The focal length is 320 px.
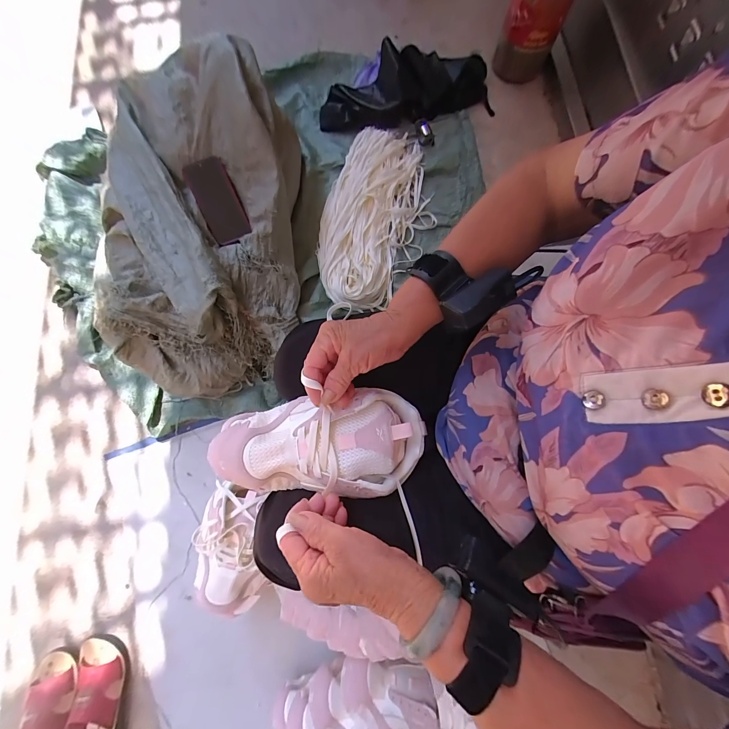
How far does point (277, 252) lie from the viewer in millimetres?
735

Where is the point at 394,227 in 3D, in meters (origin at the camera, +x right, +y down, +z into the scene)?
(0.081, -0.367, 0.850)

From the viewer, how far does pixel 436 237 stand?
2.874ft

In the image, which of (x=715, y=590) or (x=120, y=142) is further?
(x=120, y=142)

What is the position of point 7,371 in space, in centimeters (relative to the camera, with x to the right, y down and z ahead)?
(-156.0, 3.1, 138.4)

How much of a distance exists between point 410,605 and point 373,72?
1.29m

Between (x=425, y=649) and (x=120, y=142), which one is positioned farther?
(x=120, y=142)

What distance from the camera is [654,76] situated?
2.223 ft

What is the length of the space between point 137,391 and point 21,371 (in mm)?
1091

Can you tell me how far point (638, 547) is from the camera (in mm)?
182

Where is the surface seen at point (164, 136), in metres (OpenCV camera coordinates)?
(-0.415, -0.473, 0.657)

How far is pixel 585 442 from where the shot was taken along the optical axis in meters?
0.21

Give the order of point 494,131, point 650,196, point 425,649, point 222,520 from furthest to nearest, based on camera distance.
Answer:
point 494,131
point 222,520
point 425,649
point 650,196

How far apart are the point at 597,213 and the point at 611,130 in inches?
2.24

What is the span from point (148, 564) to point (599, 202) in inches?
38.65

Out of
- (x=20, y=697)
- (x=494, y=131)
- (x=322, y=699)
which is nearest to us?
(x=322, y=699)

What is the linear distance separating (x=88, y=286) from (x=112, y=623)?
30.81 inches

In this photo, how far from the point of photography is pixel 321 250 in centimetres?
84.8

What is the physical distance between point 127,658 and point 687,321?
1.03 meters

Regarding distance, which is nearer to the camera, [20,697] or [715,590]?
[715,590]

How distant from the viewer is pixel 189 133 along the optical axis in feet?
2.09

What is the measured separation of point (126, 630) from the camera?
2.203 ft

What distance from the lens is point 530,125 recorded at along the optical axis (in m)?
1.00
